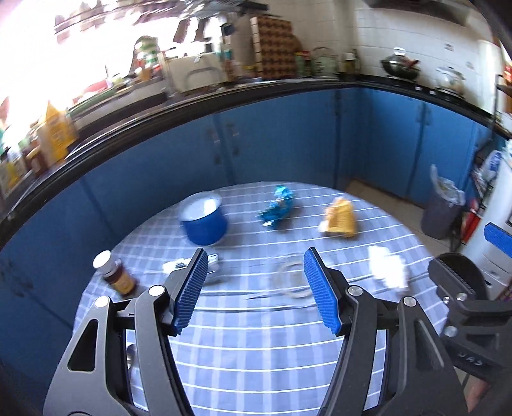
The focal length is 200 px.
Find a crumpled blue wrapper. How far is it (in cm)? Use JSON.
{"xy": [277, 208], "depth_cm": 31.4}
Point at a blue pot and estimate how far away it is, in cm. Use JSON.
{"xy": [205, 221], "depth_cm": 28.4}
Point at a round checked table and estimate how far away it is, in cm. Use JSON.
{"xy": [256, 352], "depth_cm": 16.9}
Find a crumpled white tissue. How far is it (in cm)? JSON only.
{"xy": [389, 267], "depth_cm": 19.4}
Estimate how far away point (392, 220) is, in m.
0.284
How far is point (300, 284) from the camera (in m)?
0.230
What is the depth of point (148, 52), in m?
0.506
